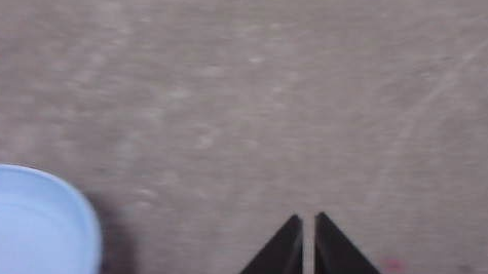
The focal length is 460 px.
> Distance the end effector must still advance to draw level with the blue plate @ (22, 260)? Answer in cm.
Around 10.8 cm.
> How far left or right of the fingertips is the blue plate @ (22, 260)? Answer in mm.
158 mm left.
